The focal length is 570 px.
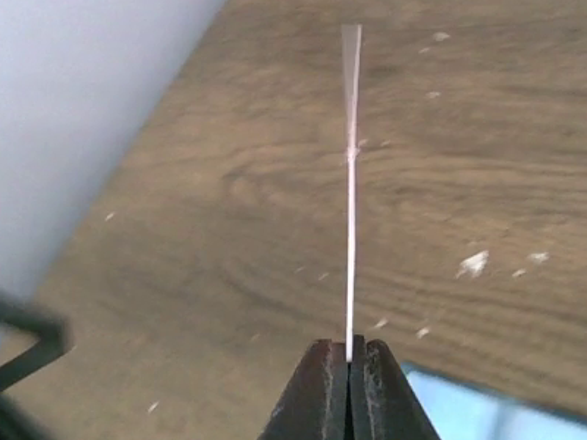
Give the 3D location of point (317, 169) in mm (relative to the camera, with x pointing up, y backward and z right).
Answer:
(46, -518, 23)

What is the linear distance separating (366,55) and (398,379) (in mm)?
518

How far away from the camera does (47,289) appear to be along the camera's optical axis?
0.68 metres

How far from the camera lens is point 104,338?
57.3cm

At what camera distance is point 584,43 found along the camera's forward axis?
1.362 feet

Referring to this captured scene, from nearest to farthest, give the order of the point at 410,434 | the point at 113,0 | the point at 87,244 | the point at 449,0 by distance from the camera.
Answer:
1. the point at 410,434
2. the point at 449,0
3. the point at 87,244
4. the point at 113,0

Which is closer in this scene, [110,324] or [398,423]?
[398,423]

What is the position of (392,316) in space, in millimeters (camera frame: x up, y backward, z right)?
(-67, -403, 70)

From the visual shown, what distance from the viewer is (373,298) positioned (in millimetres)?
418

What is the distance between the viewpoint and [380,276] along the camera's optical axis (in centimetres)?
42.4

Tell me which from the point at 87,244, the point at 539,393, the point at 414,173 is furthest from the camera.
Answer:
the point at 87,244

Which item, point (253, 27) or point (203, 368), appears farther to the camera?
point (253, 27)

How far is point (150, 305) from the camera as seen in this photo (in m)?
0.56

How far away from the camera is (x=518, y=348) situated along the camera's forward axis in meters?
0.34

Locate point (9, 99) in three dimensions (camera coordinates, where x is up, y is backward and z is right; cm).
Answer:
(14.4, -69.0, -33.4)

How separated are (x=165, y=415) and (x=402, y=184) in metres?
0.27

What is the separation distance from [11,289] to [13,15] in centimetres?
33.0

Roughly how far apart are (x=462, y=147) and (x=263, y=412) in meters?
0.25

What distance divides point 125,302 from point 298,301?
20.8cm

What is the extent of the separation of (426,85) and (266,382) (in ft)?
0.91

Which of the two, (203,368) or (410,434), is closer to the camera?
(410,434)

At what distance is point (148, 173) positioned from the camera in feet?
2.21

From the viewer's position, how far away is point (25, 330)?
0.26 m
